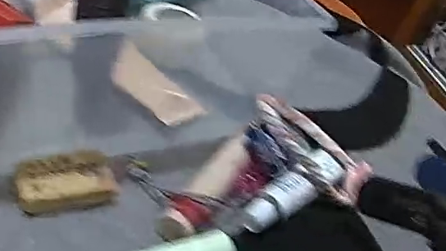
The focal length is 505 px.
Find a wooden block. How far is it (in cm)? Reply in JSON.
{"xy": [64, 179], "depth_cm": 20.8}
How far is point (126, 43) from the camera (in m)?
0.188
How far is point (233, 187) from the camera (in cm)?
22.1
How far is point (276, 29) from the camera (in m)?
0.214
